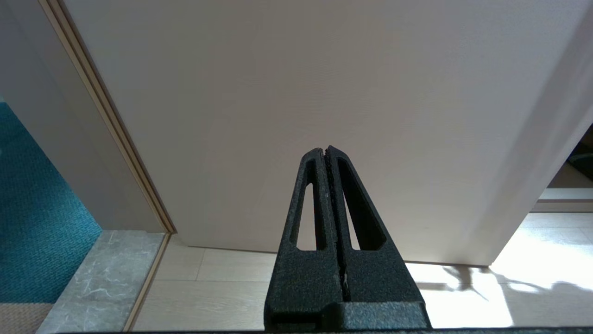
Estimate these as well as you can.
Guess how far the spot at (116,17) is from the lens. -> 531 mm
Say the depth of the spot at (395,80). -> 549 mm
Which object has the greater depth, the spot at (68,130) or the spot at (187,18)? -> the spot at (68,130)
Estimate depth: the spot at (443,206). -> 744 mm
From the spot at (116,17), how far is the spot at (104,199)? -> 599 mm
